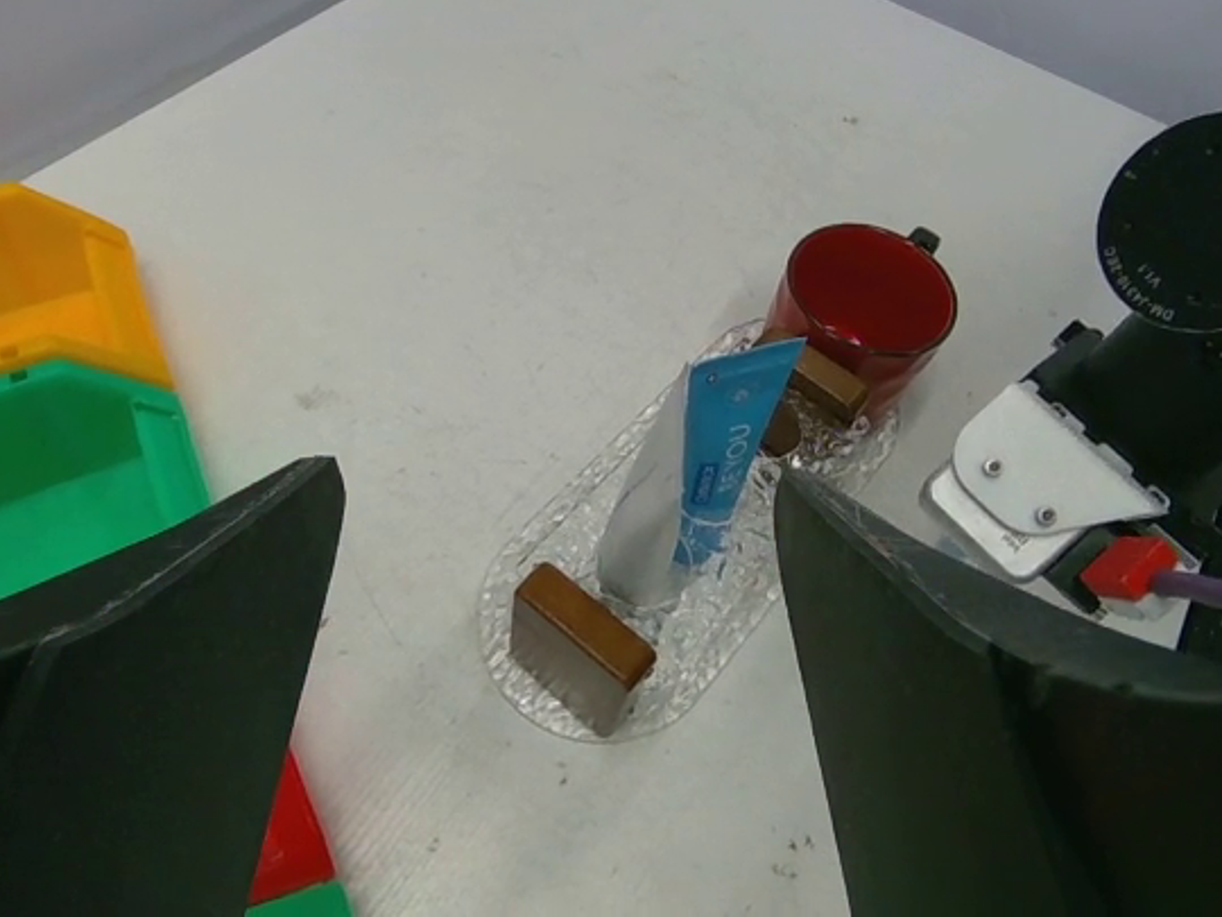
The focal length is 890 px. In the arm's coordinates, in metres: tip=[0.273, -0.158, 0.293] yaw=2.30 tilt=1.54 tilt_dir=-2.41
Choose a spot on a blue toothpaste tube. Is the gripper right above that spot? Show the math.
Blue toothpaste tube: at (736, 390)
Where the gripper would land: (512, 830)
Error right in the image ≈ 0.072 m
Error up in the image ≈ 0.124 m
Image right, in the arm's axes = (cos(yaw), sin(yaw)) = (cos(2.30), sin(2.30)) = (-0.666, 0.746)
Image up, in the arm's axes = (-sin(yaw), cos(yaw)) = (-0.746, -0.666)
Move = error right * image right + error up * image up = 0.072 * (-0.666, 0.746) + 0.124 * (-0.746, -0.666) = (-0.140, -0.029) m
New position = tip + move = (0.273, -0.158) + (-0.140, -0.029) = (0.133, -0.187) m
Distance to move = sqrt((-0.140)^2 + (-0.029)^2) = 0.143 m
Lined up (within 0.02 m)? 0.143 >= 0.02, so no
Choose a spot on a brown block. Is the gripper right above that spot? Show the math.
Brown block: at (575, 646)
Where the gripper would land: (512, 830)
Error right in the image ≈ 0.019 m
Error up in the image ≈ 0.050 m
Image right, in the arm's axes = (cos(yaw), sin(yaw)) = (cos(2.30), sin(2.30)) = (-0.666, 0.746)
Image up, in the arm's axes = (-sin(yaw), cos(yaw)) = (-0.746, -0.666)
Move = error right * image right + error up * image up = 0.019 * (-0.666, 0.746) + 0.050 * (-0.746, -0.666) = (-0.050, -0.019) m
New position = tip + move = (0.273, -0.158) + (-0.050, -0.019) = (0.223, -0.177) m
Distance to move = sqrt((-0.050)^2 + (-0.019)^2) = 0.053 m
Lined up (within 0.02 m)? 0.053 >= 0.02, so no
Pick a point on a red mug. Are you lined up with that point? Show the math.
Red mug: at (867, 288)
Where the gripper would land: (512, 830)
Error right in the image ≈ 0.181 m
Error up in the image ≈ 0.273 m
Image right, in the arm's axes = (cos(yaw), sin(yaw)) = (cos(2.30), sin(2.30)) = (-0.666, 0.746)
Image up, in the arm's axes = (-sin(yaw), cos(yaw)) = (-0.746, -0.666)
Move = error right * image right + error up * image up = 0.181 * (-0.666, 0.746) + 0.273 * (-0.746, -0.666) = (-0.324, -0.047) m
New position = tip + move = (0.273, -0.158) + (-0.324, -0.047) = (-0.051, -0.205) m
Distance to move = sqrt((-0.324)^2 + (-0.047)^2) = 0.327 m
Lined up (within 0.02 m)? 0.327 >= 0.02, so no
